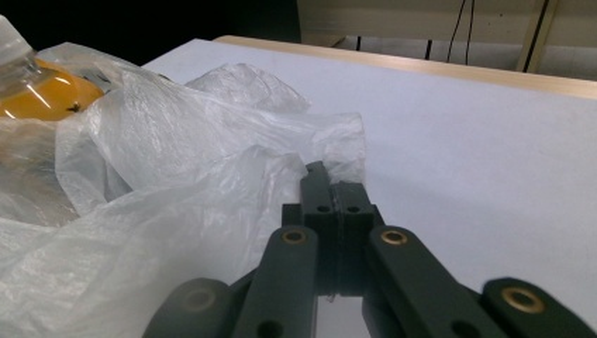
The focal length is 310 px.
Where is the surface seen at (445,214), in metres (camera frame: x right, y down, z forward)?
(0.101, 0.031, 0.206)

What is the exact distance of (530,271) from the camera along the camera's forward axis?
17.0cm

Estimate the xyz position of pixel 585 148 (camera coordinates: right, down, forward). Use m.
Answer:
(0.209, -0.015, 0.221)

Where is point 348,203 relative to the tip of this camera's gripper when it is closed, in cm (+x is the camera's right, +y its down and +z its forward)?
(0.6, 0.1, -2.5)

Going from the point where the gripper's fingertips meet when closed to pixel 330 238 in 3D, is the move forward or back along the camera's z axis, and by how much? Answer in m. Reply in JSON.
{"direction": "back", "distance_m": 0.028}

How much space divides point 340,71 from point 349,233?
336 mm

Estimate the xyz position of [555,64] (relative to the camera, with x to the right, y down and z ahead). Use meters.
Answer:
(1.064, -0.435, 1.249)

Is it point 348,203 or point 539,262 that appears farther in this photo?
point 539,262

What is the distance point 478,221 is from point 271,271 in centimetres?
18.4

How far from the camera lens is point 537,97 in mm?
271

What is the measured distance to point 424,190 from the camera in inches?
8.85

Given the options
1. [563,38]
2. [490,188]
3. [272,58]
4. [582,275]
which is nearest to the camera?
[582,275]

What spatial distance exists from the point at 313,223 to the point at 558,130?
0.848 ft

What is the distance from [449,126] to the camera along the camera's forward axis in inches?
10.58

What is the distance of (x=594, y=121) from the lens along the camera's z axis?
0.778 ft

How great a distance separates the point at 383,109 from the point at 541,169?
140 mm

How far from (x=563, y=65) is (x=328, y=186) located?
1.642 meters

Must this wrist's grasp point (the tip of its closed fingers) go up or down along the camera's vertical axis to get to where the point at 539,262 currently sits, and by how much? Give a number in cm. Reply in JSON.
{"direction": "down", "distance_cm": 4.4}

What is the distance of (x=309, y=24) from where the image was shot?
5.456ft

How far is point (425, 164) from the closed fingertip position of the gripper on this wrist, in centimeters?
16.1

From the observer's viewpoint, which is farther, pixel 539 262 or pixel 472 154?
pixel 472 154

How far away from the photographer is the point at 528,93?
0.278 meters

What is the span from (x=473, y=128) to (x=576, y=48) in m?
1.416

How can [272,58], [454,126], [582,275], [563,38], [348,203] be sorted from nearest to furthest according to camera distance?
[348,203] → [582,275] → [454,126] → [272,58] → [563,38]

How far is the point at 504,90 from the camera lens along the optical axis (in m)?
0.288

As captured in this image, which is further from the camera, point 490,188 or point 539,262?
point 490,188

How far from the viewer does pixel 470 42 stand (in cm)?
126.9
